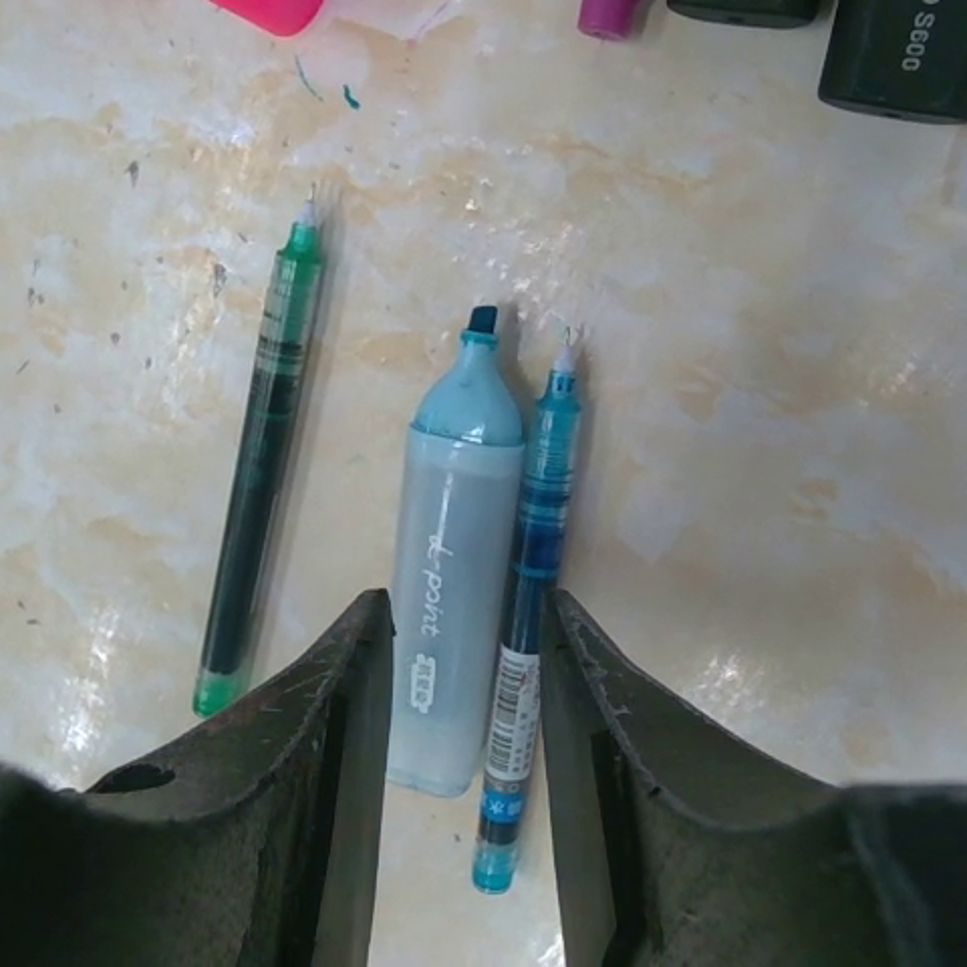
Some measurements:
Robot, is the blue pen at [544, 492] under 63 mm from your finger tips?
A: No B: Yes

B: Yes

In the approach direction, what's the distance between the fingertips and the thin green pen at [291, 303]?
A: 130 mm B: 62 mm C: 581 mm D: 275 mm

B: 62 mm

What side-to-side motion aligns the claw with the thin green pen at [291, 303]?
A: right: 36 mm B: left: 36 mm

B: left: 36 mm

